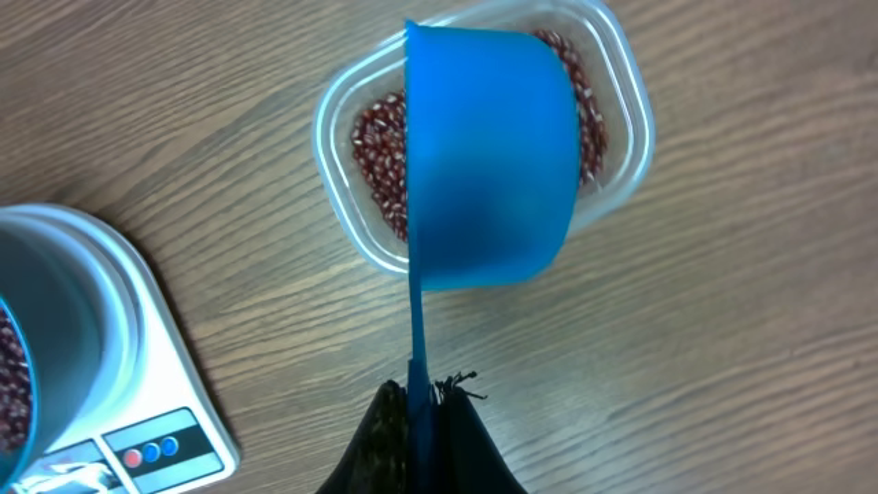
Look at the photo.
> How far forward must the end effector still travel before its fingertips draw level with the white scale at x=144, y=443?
14.5 centimeters
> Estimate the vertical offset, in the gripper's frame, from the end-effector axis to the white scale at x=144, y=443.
down 17.9 centimeters
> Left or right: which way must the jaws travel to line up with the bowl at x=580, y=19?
right
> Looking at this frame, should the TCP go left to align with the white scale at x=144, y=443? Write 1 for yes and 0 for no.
1
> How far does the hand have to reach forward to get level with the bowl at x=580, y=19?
16.2 centimeters
